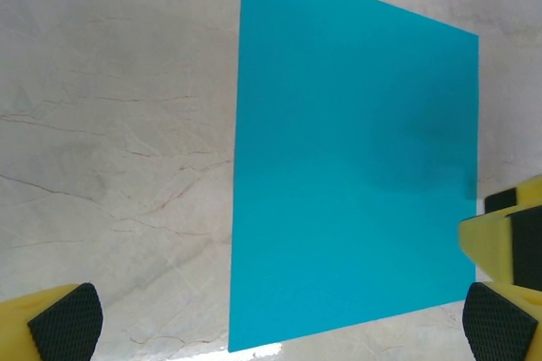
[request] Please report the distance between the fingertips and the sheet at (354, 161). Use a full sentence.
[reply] Measured at the fingertips, my distance to the sheet at (354, 161) is 13.8 cm.
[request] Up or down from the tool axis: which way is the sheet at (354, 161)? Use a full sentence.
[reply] In the gripper frame, the vertical direction toward the sheet at (354, 161) is down.
